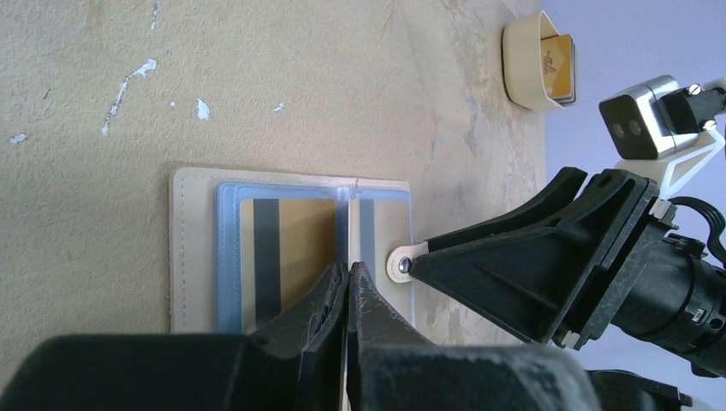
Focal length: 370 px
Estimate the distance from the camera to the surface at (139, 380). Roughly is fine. The camera is separated from the surface at (139, 380) by 30 millimeters.
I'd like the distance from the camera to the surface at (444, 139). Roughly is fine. From the viewpoint of this photo, the surface at (444, 139) is 302 millimeters away.
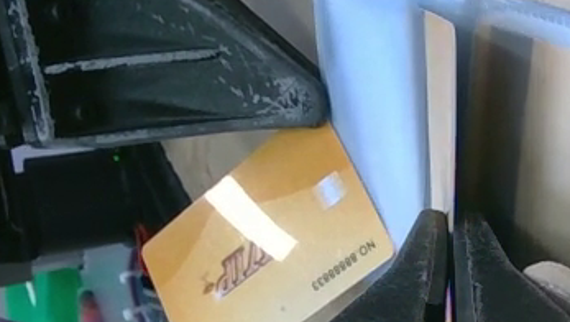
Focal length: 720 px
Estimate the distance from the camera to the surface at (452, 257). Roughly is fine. The camera is separated from the surface at (452, 257) by 119 millimeters.
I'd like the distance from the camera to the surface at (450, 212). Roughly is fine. From the viewpoint of this photo, the surface at (450, 212) is 152 millimeters away.
